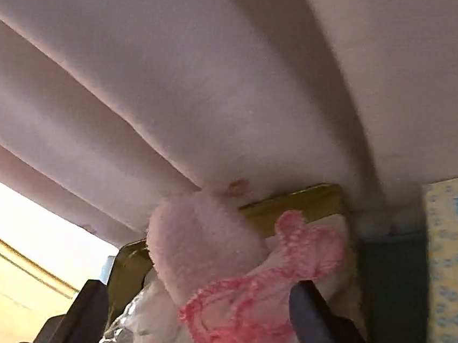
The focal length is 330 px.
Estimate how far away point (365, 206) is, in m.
0.188
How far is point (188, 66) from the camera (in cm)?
12.8
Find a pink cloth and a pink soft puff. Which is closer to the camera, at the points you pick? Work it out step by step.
Pink cloth: pixel (237, 320), depth ≈ 16.7 cm
Pink soft puff: pixel (201, 242), depth ≈ 22.2 cm
Comparison: 16.7 < 22.2
Closer: pink cloth
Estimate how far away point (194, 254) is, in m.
0.218
